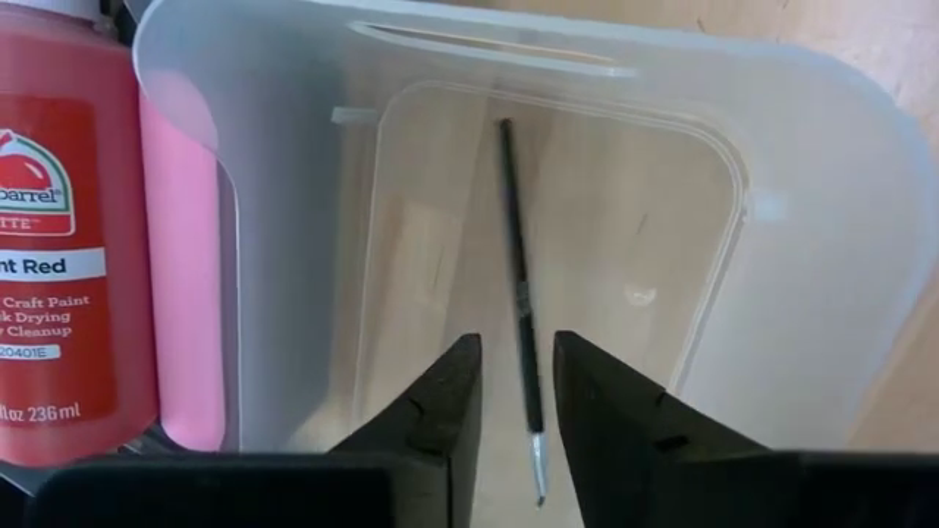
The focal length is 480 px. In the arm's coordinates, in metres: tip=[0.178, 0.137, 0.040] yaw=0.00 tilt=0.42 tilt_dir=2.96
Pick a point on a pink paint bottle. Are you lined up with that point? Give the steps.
Pink paint bottle: at (74, 251)
Where the gripper would land: (569, 285)
Offset right in the image ≈ -0.130 m
Offset up in the image ≈ 0.016 m
Image right, in the arm's axes = (cos(yaw), sin(yaw)) = (cos(0.00), sin(0.00)) = (1.000, 0.000)
Image up, in the arm's axes = (-sin(yaw), cos(yaw)) = (0.000, 1.000)
Move = offset right × image right + offset up × image up = -0.130 × (1.000, 0.000) + 0.016 × (0.000, 1.000) = (-0.130, 0.016) m
Goal = tip + move = (0.178, 0.137) + (-0.130, 0.016) = (0.048, 0.153) m
Distance to move = √((-0.130)² + 0.016²) = 0.131 m
Lined up (within 0.02 m)? 0.131 ≥ 0.02, so no
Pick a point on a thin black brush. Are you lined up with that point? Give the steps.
Thin black brush: at (517, 255)
Where the gripper would land: (569, 285)
Offset right in the image ≈ -0.018 m
Offset up in the image ≈ 0.009 m
Image right, in the arm's axes = (cos(yaw), sin(yaw)) = (cos(0.00), sin(0.00)) = (1.000, 0.000)
Image up, in the arm's axes = (-sin(yaw), cos(yaw)) = (0.000, 1.000)
Move = offset right × image right + offset up × image up = -0.018 × (1.000, 0.000) + 0.009 × (0.000, 1.000) = (-0.018, 0.009) m
Goal = tip + move = (0.178, 0.137) + (-0.018, 0.009) = (0.160, 0.146) m
Distance to move = √((-0.018)² + 0.009²) = 0.02012 m
Lined up (within 0.02 m)? 0.02012 ≥ 0.02, so no
